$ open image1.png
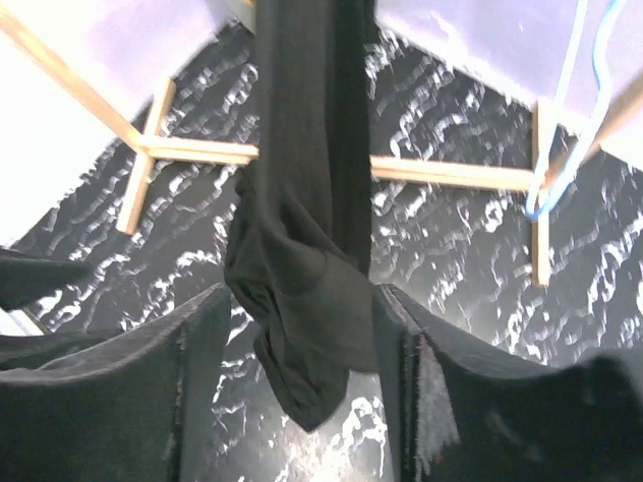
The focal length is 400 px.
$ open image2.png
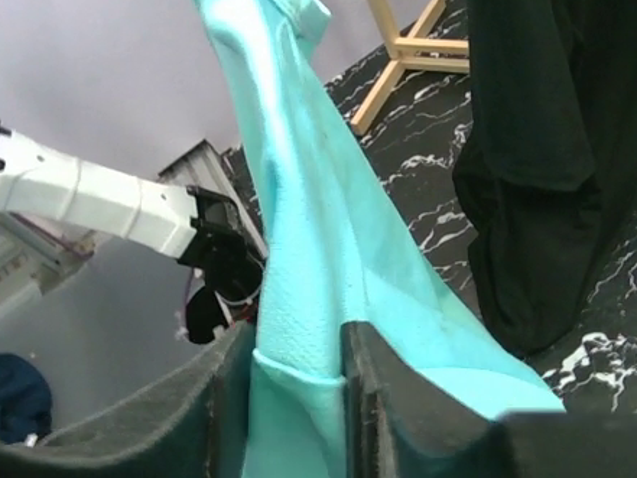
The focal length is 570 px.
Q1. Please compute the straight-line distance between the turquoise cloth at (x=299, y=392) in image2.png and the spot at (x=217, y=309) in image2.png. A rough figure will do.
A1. 599 mm

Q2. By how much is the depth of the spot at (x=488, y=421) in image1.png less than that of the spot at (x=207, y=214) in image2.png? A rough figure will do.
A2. 546 mm

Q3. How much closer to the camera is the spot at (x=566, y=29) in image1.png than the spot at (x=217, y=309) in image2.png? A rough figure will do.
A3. 218 mm

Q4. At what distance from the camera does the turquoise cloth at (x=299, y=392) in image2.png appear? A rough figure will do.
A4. 130 mm

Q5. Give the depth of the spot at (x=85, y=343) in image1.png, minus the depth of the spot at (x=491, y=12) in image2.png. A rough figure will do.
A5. -62 mm

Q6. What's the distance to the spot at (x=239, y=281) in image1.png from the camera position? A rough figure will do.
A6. 547 mm

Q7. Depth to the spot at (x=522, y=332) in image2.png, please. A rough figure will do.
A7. 521 mm

